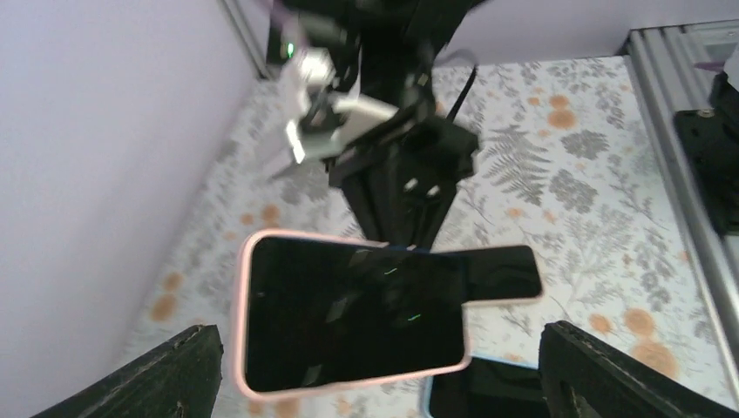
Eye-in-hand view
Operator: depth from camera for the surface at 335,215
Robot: 56.9 cm
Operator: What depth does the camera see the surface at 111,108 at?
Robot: 49.7 cm
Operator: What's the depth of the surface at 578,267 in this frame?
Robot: 45.1 cm
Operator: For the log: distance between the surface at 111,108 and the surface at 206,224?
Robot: 21.1 cm
